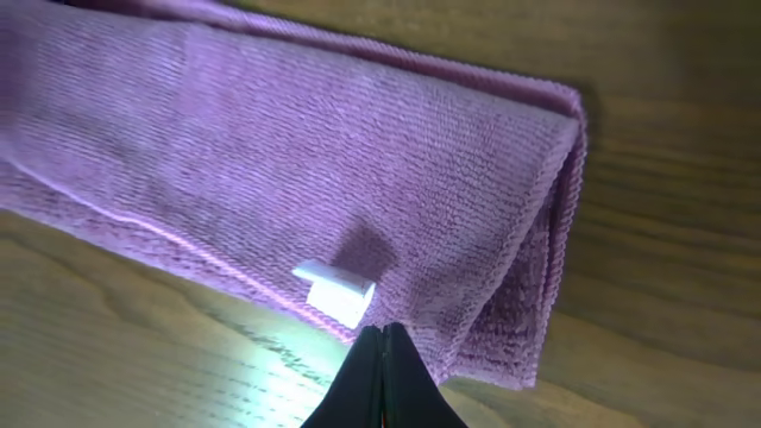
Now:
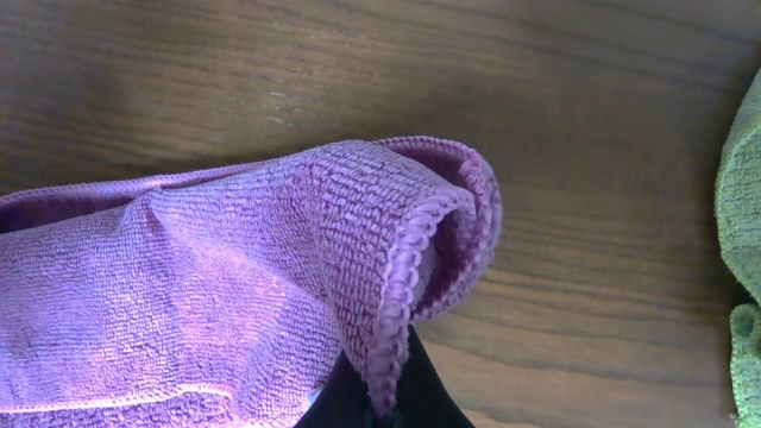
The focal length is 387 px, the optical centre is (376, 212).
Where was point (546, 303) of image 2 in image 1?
[744, 272]
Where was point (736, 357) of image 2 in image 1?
out of view
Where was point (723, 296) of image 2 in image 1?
out of view
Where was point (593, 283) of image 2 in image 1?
out of view
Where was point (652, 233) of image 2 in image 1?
out of view
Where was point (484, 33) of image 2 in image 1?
out of view
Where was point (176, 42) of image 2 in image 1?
out of view
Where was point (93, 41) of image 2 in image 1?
out of view
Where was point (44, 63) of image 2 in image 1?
out of view
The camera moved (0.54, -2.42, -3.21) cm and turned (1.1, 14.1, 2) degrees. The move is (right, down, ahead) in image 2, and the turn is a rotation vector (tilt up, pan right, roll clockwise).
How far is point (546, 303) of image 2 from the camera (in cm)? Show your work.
Same point in image 1: (744, 272)
Lens distortion: small
Corrected for the turn = (744, 272) rotated by (-1.1, -14.1, -2) degrees = (597, 260)
Parallax in x = 597 − 546 = 51 px
Pixels from centre = 597 − 376 = 221 px
Depth = (focal length × move right − pixels from centre × move ahead) ÷ parallax = (387 × 0.54 − 221 × (-3.21)) ÷ 51 = (208.98 − (-709.41)) ÷ 51 = 918.39 ÷ 51 = 18.0 cm
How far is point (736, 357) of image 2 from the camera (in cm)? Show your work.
Same point in image 1: out of view, so can't triangulate
Depth ≈ 17.1 cm
